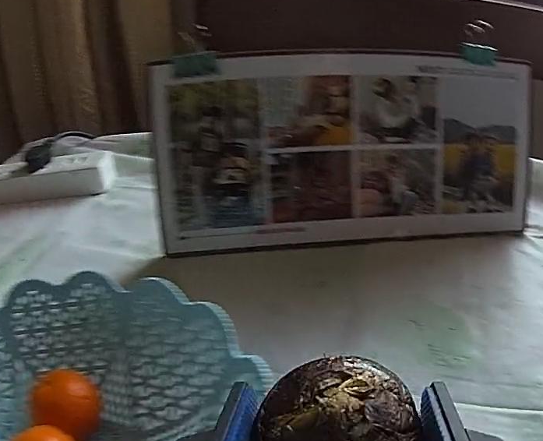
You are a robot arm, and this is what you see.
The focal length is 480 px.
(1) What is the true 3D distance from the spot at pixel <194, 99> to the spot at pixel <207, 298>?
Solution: ~13.8 centimetres
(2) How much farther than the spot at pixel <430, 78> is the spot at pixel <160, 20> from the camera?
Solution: ~37.7 centimetres
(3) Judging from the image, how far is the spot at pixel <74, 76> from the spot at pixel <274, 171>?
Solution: ~49.6 centimetres
